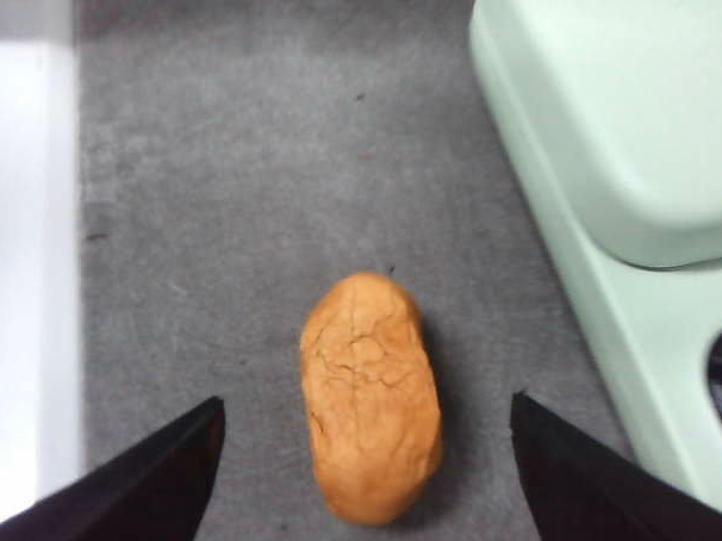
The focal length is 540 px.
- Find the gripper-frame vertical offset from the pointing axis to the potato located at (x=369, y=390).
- down by 3.1 cm
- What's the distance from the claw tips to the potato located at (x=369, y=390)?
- 6.6 cm
